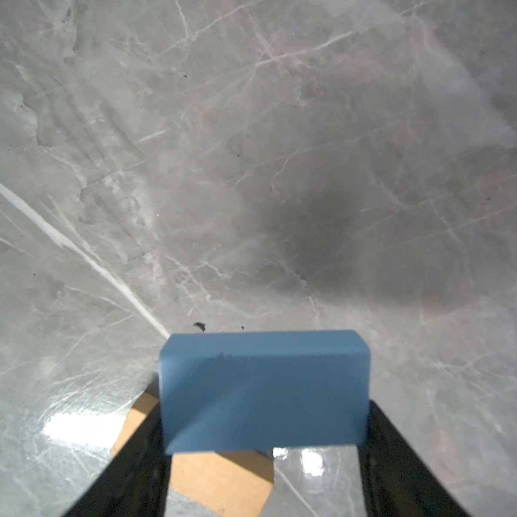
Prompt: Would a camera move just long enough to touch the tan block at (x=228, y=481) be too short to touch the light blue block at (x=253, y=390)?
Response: no

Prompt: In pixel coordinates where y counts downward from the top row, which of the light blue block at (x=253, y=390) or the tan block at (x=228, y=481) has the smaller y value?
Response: the light blue block

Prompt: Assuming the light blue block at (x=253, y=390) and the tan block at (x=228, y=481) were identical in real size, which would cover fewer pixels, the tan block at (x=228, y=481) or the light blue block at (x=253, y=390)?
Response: the tan block

